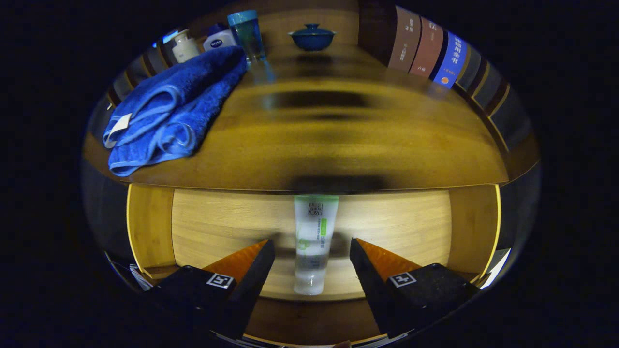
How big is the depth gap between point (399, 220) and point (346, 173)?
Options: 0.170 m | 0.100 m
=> 0.100 m
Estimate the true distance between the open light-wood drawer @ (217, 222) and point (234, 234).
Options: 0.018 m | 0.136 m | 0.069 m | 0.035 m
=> 0.035 m
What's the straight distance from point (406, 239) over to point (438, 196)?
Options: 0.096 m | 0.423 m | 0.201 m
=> 0.096 m
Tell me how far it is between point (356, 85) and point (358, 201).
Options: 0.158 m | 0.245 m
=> 0.158 m
